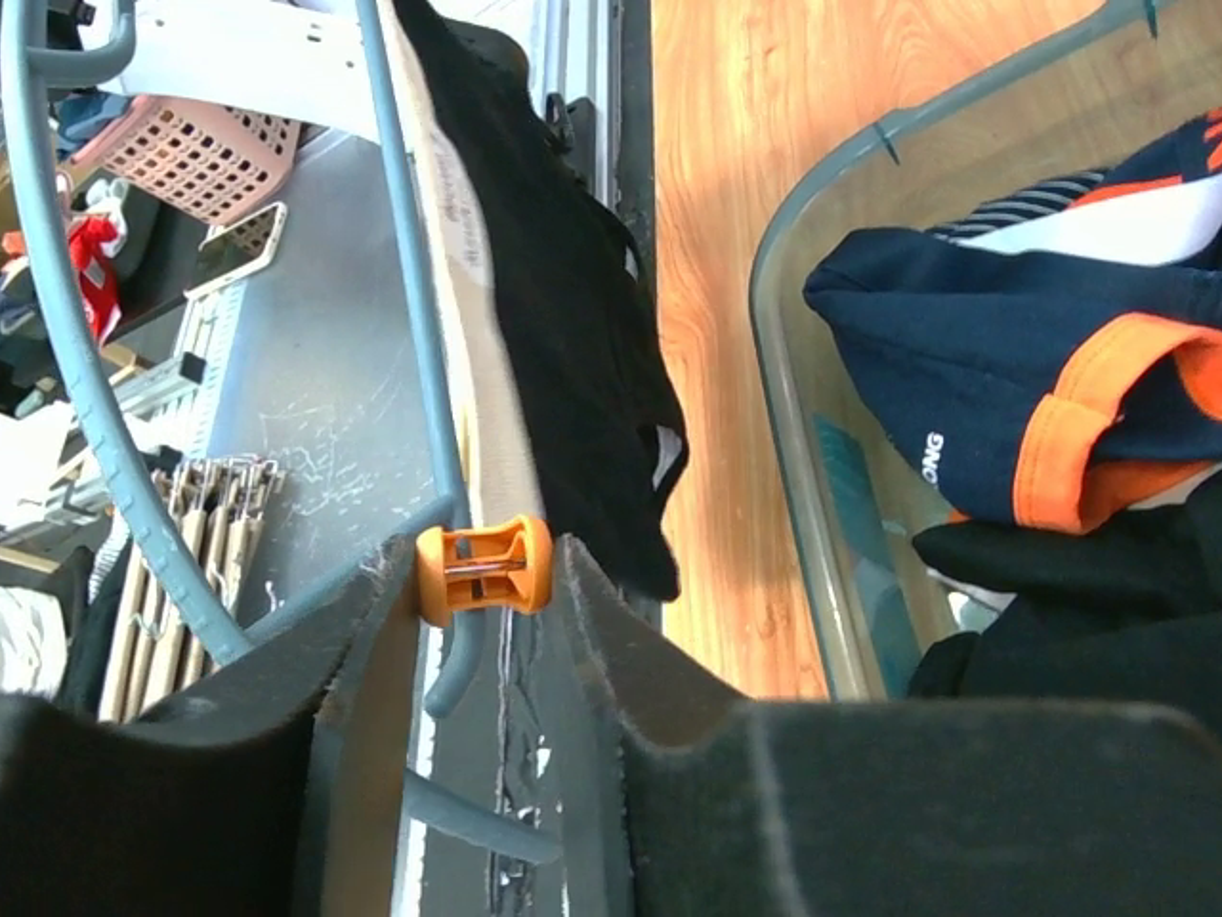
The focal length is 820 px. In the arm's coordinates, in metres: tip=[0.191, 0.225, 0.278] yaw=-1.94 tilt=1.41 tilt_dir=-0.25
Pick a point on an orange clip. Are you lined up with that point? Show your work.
Orange clip: at (484, 568)
Going straight down, the gripper lands at: (488, 561)
Offset right in the picture ~ 0.006 m
Offset up in the picture ~ -0.005 m
Picture right, in the arm's axes = (cos(yaw), sin(yaw)) = (cos(-1.94), sin(-1.94)) = (-0.361, -0.933)
Picture up, in the arm's axes = (-sin(yaw), cos(yaw)) = (0.933, -0.361)
Move = offset right * picture right + offset up * picture up = 0.006 * (-0.361, -0.933) + (-0.005) * (0.933, -0.361) = (-0.007, -0.004) m
Goal = tip + move = (0.191, 0.225) + (-0.007, -0.004) = (0.184, 0.221) m
Length of the move = sqrt((-0.007)**2 + (-0.004)**2) = 0.008 m
Lined up (within 0.02 m)? 0.008 < 0.02, so yes
